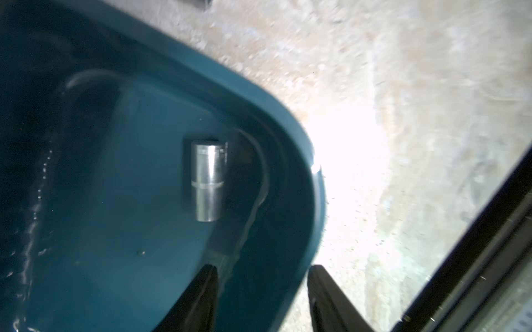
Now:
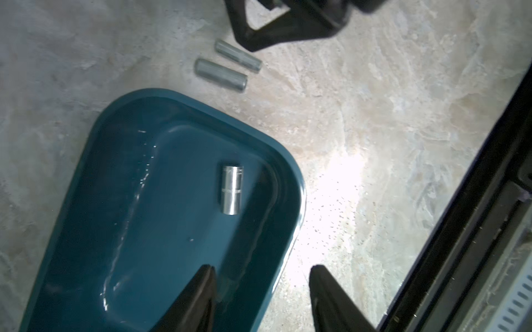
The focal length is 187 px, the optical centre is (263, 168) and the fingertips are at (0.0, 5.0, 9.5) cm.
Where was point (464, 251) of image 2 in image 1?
[501, 247]
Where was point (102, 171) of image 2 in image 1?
out of view
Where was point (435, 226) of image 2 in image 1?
[474, 218]
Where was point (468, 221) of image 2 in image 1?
[514, 210]
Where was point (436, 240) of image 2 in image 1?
[471, 234]
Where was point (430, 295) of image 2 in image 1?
[454, 297]
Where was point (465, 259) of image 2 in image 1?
[501, 256]
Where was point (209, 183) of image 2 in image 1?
[167, 170]
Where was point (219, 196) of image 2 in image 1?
[188, 192]
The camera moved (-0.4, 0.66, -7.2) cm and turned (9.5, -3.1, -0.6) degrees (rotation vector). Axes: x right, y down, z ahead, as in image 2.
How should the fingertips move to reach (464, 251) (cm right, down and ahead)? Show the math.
In image 1: (501, 247)
Lens distortion: small
Without the rotation = (501, 247) rotated by (-9.5, 3.1, 0.6) degrees = (554, 298)
Parallax in x = 554 - 464 = 90 px
Pixels from centre = 554 - 263 = 291 px
Depth = (focal length * move right - pixels from centre * move ahead) / parallax = (187 * (-0.4) - 291 * (-7.2)) / 90 = (-74.8 - (-2095.2)) / 90 = 2020.4 / 90 = 22.4 cm
Right of the camera: about 24.3 cm
Down from the camera: about 9.3 cm
Offset = (right, down, depth) - fingertips = (24.3, 9.3, 22.4) - (0.0, 5.0, 9.5) = (24.3, 4.3, 12.9) cm
Would closing now pinch that exact spot? no
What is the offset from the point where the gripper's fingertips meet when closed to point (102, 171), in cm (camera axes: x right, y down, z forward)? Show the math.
In image 1: out of view, so can't triangulate
Depth: about 13.8 cm
Right of the camera = (x - centre x) * depth / focal length = (102 - 263) * 13.8 / 187 = -11.9 cm
Down from the camera = (y - centre y) * depth / focal length = (171 - 168) * 13.8 / 187 = 0.2 cm
Offset = (right, down, depth) - fingertips = (-11.9, 0.2, 13.8) - (0.0, 5.0, 9.5) = (-11.9, -4.8, 4.3) cm
Would closing now pinch that exact spot? no
